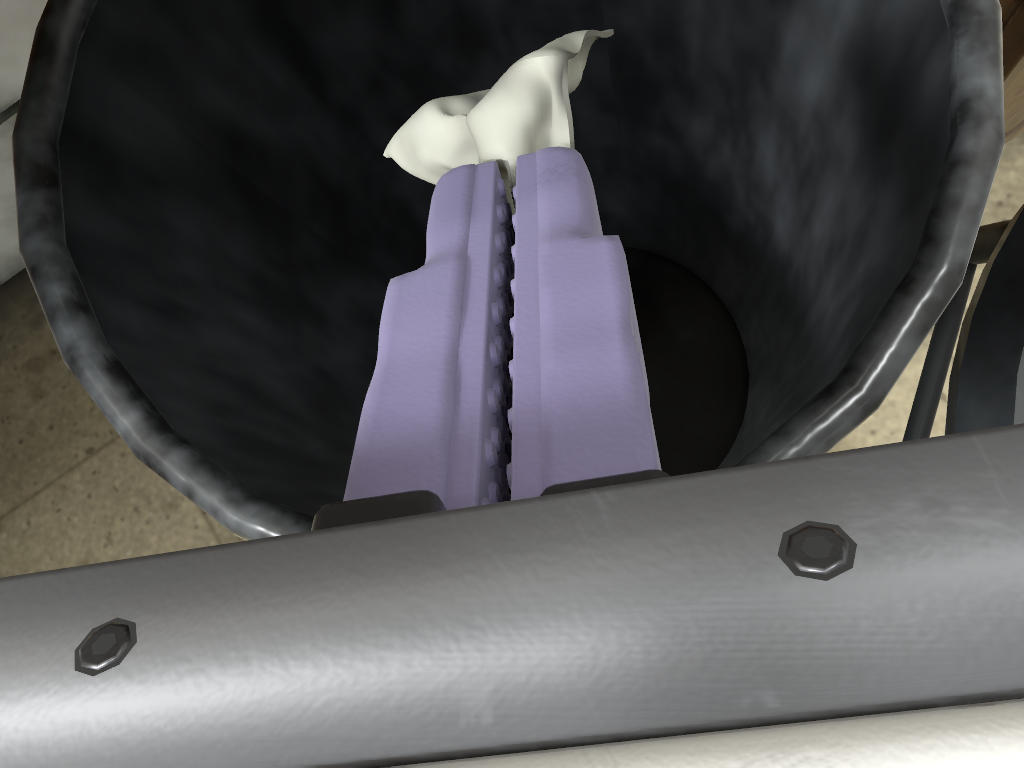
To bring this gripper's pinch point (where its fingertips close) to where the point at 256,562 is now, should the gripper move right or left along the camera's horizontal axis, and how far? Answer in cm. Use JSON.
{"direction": "left", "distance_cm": 2.1}

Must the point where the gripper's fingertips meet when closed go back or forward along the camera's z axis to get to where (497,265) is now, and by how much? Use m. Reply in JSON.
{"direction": "back", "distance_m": 0.024}

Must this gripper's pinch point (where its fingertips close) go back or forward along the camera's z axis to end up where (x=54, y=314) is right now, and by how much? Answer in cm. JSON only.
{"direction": "forward", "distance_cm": 9.9}

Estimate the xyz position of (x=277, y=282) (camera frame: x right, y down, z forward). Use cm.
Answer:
(-10.4, -4.5, 40.9)

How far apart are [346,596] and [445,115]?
0.361 ft

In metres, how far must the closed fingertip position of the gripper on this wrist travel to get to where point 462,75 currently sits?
0.340

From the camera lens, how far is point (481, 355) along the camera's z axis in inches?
4.16

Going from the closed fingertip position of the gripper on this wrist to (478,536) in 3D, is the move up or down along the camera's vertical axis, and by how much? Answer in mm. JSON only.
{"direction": "down", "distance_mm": 39}

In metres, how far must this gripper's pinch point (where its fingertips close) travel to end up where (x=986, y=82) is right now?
0.134

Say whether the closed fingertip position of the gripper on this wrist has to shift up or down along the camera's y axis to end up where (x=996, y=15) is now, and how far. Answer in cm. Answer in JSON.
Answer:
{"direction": "up", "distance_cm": 6.0}

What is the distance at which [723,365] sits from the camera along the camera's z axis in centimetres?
72.5

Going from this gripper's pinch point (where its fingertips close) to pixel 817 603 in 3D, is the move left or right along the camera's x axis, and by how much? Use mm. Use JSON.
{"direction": "right", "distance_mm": 17}

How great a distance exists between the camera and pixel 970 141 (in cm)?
21.3

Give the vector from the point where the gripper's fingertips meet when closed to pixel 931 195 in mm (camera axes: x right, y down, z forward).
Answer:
(107, -21, 89)

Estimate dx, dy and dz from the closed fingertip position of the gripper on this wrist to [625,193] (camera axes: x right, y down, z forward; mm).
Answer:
(77, -104, 487)

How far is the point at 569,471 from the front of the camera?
0.285ft

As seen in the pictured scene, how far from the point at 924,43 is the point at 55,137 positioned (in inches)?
9.66

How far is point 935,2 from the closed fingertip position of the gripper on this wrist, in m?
0.159

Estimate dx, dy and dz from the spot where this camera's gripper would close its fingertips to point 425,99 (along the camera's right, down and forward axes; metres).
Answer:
(-0.045, -0.116, 0.316)

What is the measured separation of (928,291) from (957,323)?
1.236 ft
